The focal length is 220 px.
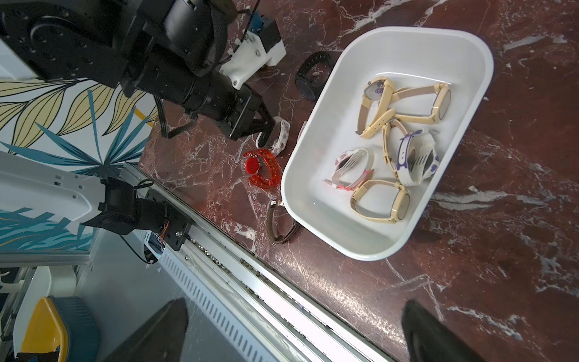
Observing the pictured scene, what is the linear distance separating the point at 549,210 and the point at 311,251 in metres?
0.256

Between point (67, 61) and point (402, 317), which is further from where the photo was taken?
point (67, 61)

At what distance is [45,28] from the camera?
0.536 feet

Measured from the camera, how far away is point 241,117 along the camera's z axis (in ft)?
0.967

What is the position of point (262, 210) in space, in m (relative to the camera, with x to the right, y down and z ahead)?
(-0.047, 0.049, 0.389)

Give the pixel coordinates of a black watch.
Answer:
(309,76)

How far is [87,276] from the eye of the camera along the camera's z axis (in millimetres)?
657

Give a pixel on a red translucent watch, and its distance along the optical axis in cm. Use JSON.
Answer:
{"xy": [261, 168], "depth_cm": 37.8}

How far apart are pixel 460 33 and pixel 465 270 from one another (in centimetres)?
22.9

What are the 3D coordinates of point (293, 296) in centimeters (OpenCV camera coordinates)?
(0.6, 15.8, 32.6)

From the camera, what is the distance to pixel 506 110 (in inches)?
9.66

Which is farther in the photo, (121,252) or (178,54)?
(121,252)

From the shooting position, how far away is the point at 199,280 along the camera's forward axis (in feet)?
1.390

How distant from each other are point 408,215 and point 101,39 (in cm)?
34.3

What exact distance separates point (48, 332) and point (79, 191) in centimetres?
51.9

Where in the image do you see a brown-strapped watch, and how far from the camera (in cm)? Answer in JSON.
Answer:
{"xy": [280, 225], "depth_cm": 36.4}

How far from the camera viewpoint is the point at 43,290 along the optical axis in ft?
2.087

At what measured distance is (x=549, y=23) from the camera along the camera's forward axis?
9.58 inches

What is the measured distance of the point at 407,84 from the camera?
0.987 ft

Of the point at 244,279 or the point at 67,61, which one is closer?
the point at 67,61

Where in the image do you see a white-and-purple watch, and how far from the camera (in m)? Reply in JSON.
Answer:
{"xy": [414, 158], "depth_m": 0.254}

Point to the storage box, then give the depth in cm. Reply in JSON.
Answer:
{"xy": [414, 31], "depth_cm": 25.2}
